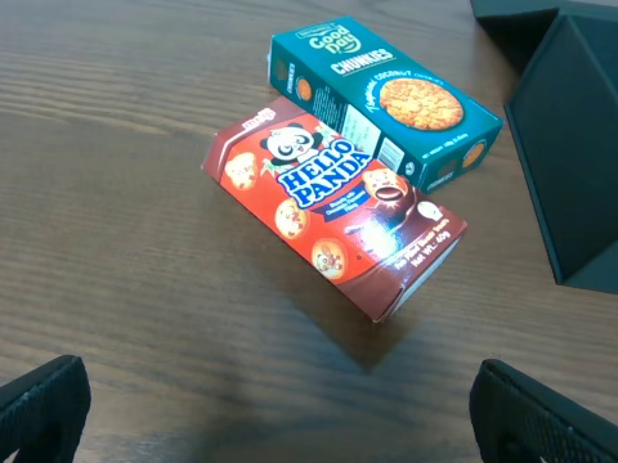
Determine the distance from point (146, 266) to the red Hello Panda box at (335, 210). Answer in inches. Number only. 4.3
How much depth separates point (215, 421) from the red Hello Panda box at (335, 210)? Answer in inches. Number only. 1.2
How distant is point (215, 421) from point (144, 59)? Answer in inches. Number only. 11.9
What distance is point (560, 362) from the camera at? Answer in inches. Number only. 9.0
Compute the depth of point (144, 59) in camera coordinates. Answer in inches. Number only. 13.8
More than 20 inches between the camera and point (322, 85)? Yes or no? no
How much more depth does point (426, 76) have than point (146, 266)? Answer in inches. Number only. 2.9
